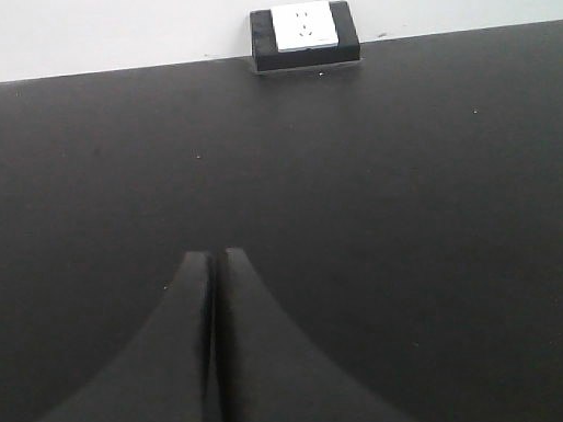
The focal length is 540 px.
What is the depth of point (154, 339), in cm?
8.1
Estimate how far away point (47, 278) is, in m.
0.393
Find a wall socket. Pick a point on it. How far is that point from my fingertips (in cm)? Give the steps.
Where the fingertips would meet: at (213, 285), depth ≈ 12.0 cm
Wall socket: at (305, 26), depth ≈ 78.2 cm
Ahead = object depth - fingertip depth = 78.2 - 12.0 = 66.2 cm
Right of the fingertips ≈ 13.4 cm
Down from the fingertips ≈ -21.0 cm
Total distance = √(ahead² + right² + down²) = √(66.2² + 13.4² + (-21.0)²) = 70.7 cm
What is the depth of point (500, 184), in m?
0.440
